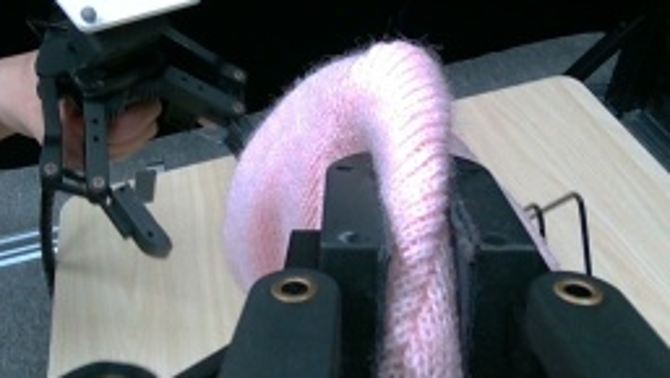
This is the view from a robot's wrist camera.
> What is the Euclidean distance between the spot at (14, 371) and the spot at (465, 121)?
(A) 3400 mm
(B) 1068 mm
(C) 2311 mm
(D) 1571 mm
(B)
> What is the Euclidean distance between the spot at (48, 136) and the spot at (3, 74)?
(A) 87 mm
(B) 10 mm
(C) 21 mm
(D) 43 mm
(A)
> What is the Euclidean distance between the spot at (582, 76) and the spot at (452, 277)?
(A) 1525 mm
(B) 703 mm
(A)
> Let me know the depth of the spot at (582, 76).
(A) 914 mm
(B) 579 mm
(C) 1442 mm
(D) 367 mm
(C)
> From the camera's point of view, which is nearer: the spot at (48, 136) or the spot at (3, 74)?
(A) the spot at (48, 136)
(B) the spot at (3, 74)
(A)
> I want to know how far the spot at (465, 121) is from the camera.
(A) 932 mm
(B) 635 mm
(B)
